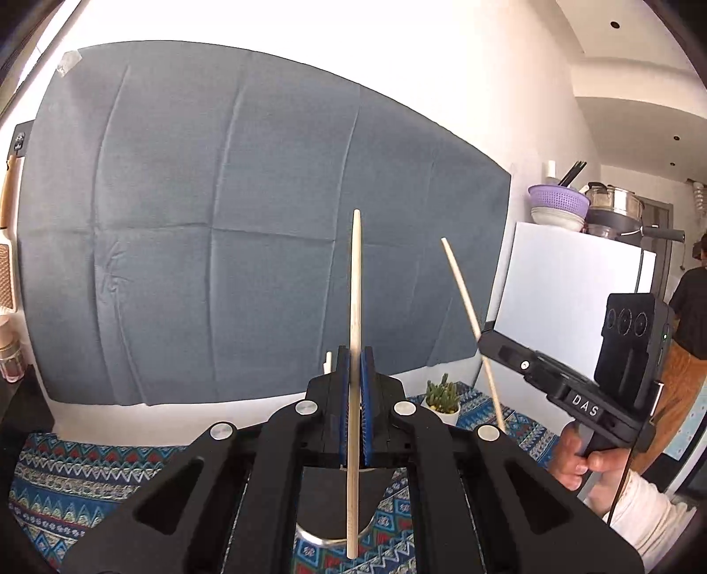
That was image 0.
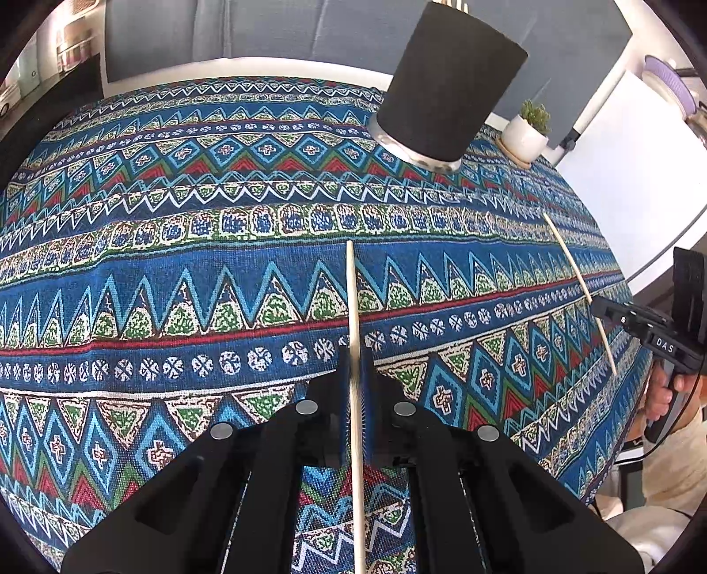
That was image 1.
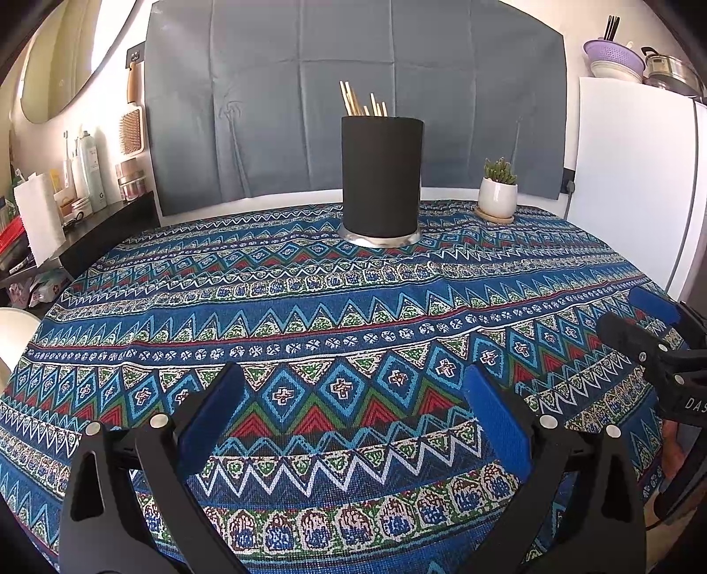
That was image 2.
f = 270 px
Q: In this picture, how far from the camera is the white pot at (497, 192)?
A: 43 centimetres
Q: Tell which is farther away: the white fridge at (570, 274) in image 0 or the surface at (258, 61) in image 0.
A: the white fridge at (570, 274) in image 0
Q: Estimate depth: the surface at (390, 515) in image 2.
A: 9 centimetres
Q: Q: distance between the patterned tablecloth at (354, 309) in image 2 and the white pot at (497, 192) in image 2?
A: 38 centimetres
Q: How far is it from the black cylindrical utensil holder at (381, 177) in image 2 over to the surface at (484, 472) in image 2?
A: 30 centimetres
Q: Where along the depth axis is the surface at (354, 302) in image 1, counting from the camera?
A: 15 centimetres
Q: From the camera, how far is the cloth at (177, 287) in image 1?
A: 12 centimetres
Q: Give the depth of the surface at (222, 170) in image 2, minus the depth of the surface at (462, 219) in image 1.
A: 31 centimetres
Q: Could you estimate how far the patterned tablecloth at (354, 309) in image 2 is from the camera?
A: 23 centimetres
